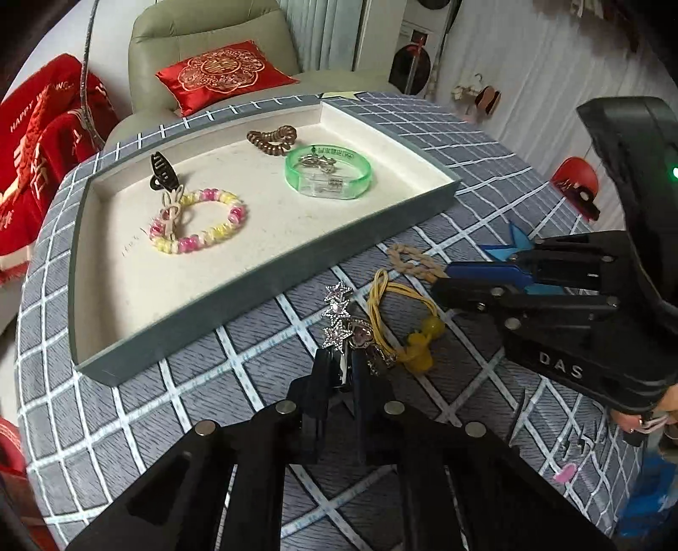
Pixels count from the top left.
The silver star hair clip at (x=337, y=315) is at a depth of 13.8 centimeters.
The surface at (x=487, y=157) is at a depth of 34.7 centimeters.
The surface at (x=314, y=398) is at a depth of 8.1 centimeters.
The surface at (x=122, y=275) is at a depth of 13.8 centimeters.
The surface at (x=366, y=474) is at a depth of 10.3 centimeters.
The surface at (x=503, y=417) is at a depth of 12.3 centimeters.
